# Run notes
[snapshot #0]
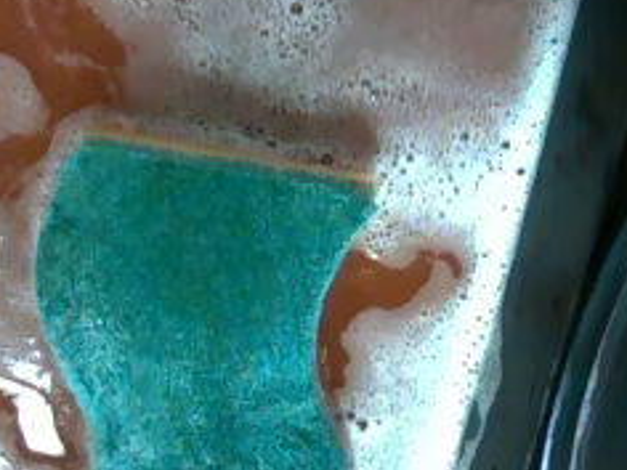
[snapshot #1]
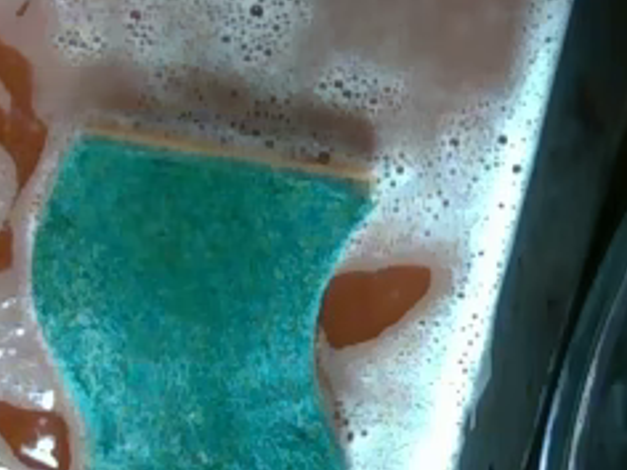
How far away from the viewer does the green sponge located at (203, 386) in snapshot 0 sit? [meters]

0.193

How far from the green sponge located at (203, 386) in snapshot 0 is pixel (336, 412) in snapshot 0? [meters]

0.041

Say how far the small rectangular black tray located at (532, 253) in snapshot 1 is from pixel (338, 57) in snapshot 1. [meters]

0.067

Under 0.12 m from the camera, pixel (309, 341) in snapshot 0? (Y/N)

N

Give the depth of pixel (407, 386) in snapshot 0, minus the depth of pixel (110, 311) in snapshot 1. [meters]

0.030

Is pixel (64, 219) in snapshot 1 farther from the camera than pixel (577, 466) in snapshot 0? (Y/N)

N

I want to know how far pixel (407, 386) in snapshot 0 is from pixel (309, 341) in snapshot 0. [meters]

0.038

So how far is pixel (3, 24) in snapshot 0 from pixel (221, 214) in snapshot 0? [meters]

0.065

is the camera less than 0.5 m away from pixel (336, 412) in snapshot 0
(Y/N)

Y

